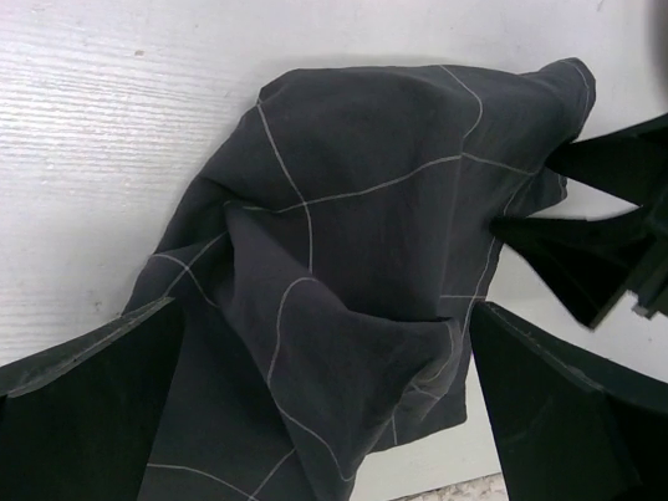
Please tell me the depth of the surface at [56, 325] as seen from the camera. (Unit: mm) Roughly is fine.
230
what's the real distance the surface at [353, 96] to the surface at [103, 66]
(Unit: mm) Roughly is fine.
116
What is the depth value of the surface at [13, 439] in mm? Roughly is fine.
74
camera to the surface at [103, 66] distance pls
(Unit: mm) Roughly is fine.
224
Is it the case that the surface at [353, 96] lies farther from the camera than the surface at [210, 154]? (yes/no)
no
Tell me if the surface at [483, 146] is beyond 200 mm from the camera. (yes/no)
yes
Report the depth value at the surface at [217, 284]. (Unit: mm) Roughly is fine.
232
